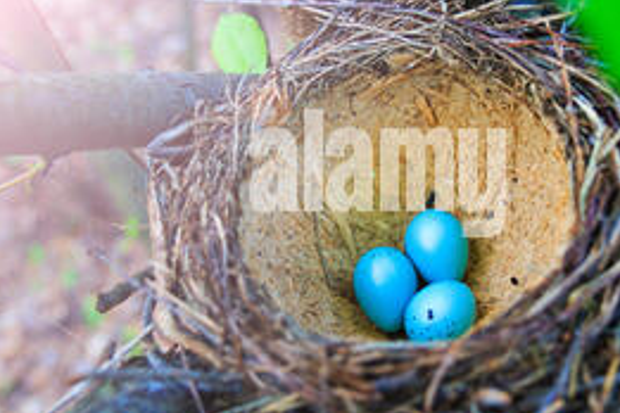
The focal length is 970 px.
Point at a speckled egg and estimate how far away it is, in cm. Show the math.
Pixel: (386, 286)
Edge pixels: (381, 248), (388, 331)
Span in the image = sqrt((388 - 381)^2 + (331 - 248)^2) = 83 px
Physical span: about 3.0 cm
Depth = focal length * physical span / span in the image = 970 * 3.0 / 83 = 35.1 cm
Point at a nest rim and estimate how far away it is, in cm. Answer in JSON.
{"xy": [514, 335], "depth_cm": 24.0}
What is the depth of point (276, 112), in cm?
31.8
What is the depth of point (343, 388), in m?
0.24
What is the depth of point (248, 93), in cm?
31.5
